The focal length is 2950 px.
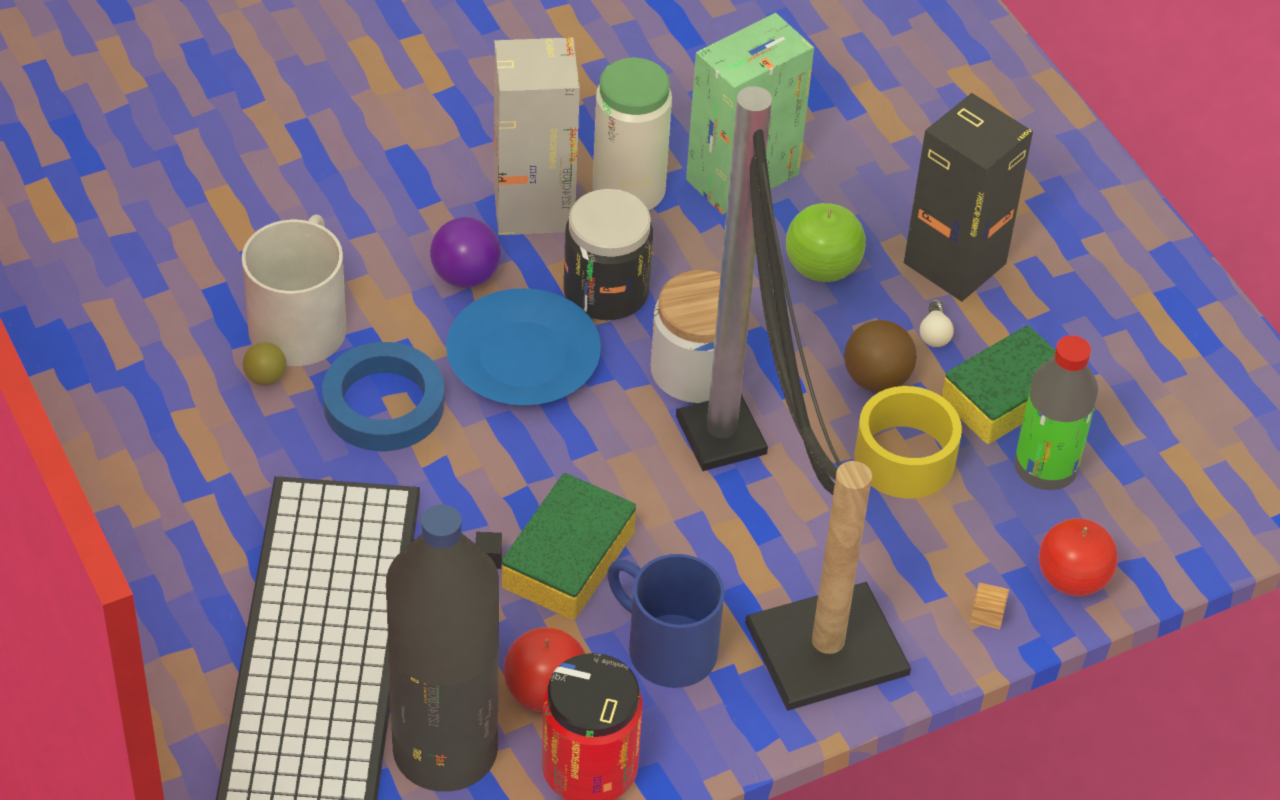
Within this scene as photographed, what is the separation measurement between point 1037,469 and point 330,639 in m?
0.651

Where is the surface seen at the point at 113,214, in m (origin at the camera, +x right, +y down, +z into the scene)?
(-0.506, -0.178, 2.835)

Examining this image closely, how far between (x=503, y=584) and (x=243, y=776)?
29.3cm

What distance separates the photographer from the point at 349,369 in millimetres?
2691

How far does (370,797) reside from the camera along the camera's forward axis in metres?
2.411

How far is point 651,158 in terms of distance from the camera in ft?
9.201

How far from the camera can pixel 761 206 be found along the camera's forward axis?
7.864 ft

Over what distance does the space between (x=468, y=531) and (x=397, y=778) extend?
263mm

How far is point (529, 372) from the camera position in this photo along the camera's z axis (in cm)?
272.3

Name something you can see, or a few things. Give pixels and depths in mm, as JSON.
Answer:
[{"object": "jar", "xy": [632, 129], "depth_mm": 2767}]

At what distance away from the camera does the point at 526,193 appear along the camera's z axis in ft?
9.174

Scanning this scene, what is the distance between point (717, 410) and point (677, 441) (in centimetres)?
6.2

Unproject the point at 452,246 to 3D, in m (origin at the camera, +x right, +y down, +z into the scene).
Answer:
(-0.175, -0.143, 2.745)

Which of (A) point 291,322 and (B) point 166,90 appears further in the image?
(B) point 166,90

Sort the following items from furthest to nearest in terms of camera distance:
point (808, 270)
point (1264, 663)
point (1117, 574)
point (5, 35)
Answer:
point (1264, 663) → point (5, 35) → point (808, 270) → point (1117, 574)

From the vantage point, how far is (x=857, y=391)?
8.958 feet

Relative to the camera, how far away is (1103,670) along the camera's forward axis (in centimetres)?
339.8

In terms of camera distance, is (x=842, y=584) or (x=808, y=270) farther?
(x=808, y=270)
